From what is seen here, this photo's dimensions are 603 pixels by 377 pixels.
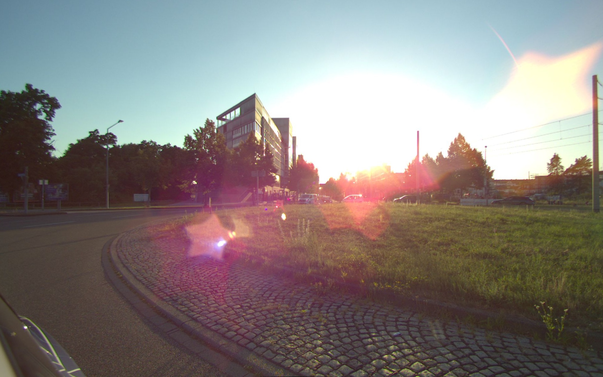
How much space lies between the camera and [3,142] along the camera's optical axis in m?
37.6

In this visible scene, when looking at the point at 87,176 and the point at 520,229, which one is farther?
the point at 87,176

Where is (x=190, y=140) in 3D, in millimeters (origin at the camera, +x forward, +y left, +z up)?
(48398, 16490, 7075)

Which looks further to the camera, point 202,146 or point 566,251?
point 202,146

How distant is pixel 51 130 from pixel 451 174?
80.2 meters

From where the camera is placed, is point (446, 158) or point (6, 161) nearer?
point (6, 161)

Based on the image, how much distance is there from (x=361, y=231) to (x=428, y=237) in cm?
213

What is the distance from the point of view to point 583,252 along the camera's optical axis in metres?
5.67

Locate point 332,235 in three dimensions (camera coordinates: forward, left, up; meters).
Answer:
(9.07, -1.04, -1.36)

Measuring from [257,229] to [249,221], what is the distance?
2.82 m

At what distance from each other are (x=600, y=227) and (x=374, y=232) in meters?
6.57

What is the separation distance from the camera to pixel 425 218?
12714 mm

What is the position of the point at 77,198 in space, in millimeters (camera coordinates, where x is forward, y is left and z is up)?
(50832, 35666, -1782)

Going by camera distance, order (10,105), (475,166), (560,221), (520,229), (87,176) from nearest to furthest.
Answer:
1. (520,229)
2. (560,221)
3. (10,105)
4. (87,176)
5. (475,166)

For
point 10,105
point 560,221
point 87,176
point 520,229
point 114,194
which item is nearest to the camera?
point 520,229

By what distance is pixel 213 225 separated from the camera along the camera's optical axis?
1175cm

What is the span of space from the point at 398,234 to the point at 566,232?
172 inches

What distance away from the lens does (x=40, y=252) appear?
814 cm

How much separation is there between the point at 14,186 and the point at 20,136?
22.4 feet

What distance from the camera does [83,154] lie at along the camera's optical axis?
2369 inches

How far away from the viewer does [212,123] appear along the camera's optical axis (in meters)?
50.6

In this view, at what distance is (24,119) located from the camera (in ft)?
128

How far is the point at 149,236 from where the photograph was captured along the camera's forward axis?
34.3 ft
